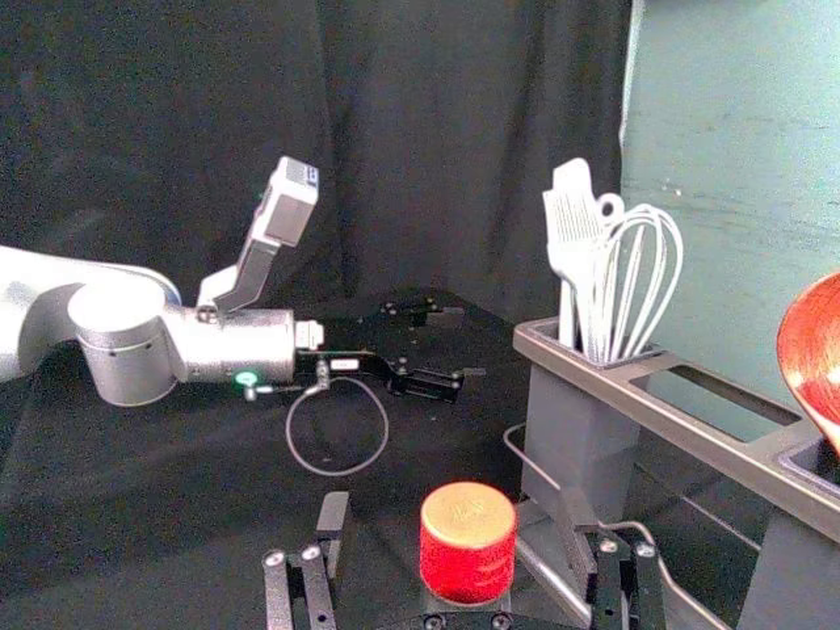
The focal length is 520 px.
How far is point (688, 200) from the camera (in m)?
0.799
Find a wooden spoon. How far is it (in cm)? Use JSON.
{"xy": [809, 331], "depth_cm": 20.6}
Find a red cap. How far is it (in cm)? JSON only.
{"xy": [467, 519], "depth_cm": 15.5}
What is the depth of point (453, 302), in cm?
88.1
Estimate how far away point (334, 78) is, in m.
0.748
